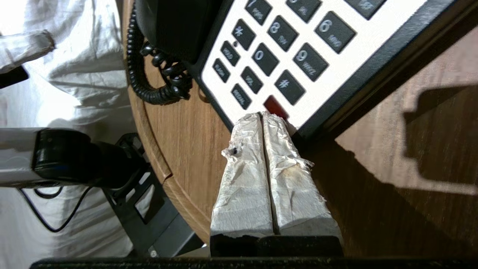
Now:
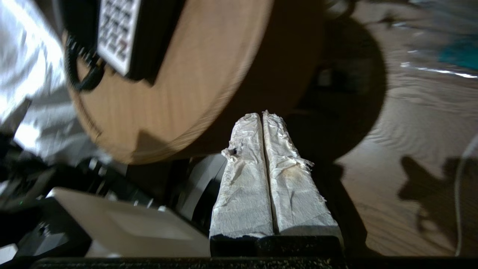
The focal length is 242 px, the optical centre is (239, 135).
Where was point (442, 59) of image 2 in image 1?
out of view
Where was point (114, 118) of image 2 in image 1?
[196, 168]
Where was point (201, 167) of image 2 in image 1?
hidden
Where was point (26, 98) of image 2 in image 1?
[66, 59]
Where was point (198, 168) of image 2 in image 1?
hidden
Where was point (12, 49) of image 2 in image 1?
out of view
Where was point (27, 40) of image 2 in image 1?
out of view
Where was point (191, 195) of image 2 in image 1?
hidden
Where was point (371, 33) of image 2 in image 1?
out of view
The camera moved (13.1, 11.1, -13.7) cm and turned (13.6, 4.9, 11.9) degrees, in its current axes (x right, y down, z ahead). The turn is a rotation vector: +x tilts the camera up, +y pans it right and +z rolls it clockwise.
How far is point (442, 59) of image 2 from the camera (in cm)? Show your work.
Same point in image 1: out of view, so can't triangulate
Depth ≈ 52.2 cm
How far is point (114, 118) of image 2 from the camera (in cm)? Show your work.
Same point in image 1: (196, 168)
Lens distortion: small
Corrected for the turn = (196, 168) rotated by (-13.6, -4.9, -11.9) degrees = (185, 242)
Disparity in y = 242 - 118 = 124 px
Pixels from centre = 242 - 135 = 107 px
Depth = (focal length * move down - pixels from centre * move ahead) / disparity = (242 * 11.1 - 107 * (-13.7)) / 124 = (2686.2 - (-1465.9)) / 124 = 4152.1 / 124 = 33.5 cm
